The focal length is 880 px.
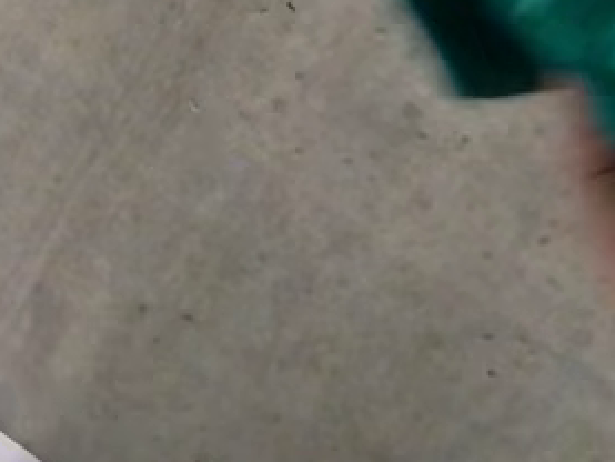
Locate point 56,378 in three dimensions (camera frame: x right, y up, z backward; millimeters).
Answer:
(-209, -122, -744)

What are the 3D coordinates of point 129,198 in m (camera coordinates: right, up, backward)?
(-0.147, 0.027, -0.725)

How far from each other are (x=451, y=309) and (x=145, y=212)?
258 mm

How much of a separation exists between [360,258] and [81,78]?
27.7 cm

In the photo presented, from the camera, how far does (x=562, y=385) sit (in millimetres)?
680

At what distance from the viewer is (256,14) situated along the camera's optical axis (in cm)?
69.8

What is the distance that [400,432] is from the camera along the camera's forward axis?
0.702 metres

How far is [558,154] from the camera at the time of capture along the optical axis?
0.668 m

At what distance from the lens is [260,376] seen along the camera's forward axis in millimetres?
717

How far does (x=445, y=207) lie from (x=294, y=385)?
0.184 m

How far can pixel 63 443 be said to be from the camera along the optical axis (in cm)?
74.6

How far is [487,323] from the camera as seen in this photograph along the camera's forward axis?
68.6 cm

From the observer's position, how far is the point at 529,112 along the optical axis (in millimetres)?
669

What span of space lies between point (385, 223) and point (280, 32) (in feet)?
0.571

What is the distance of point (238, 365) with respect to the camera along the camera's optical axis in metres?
0.719

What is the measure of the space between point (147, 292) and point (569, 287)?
1.092 ft

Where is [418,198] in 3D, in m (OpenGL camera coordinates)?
(0.086, 0.026, -0.687)

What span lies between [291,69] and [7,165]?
25.8cm
